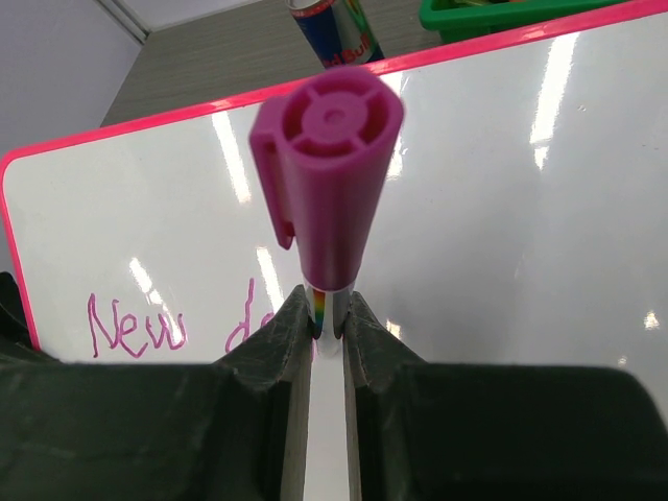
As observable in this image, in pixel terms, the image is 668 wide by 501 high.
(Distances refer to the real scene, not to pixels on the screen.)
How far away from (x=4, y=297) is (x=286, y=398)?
1.036 ft

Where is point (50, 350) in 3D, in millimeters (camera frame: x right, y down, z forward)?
(-185, 65, 263)

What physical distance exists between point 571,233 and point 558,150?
0.030 m

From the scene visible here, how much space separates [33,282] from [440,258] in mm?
252

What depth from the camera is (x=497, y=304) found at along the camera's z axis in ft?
0.523

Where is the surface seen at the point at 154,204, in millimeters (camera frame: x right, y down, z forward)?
(-95, -24, 215)

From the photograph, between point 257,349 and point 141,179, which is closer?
point 257,349

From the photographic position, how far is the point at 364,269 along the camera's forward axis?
177 mm

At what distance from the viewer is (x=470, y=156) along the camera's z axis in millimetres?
156

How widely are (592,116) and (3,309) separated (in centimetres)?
35.4

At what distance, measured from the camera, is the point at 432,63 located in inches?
6.11

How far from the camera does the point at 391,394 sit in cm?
4.0

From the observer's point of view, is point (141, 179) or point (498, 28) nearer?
point (141, 179)

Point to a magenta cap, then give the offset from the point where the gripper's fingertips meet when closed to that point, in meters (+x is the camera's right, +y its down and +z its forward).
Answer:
(329, 177), offset (0.002, -0.026, -0.105)

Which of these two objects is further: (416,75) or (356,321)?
(416,75)

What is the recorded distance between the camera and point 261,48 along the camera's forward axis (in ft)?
1.812

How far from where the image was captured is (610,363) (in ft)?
0.486

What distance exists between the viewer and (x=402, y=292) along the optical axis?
17.3cm
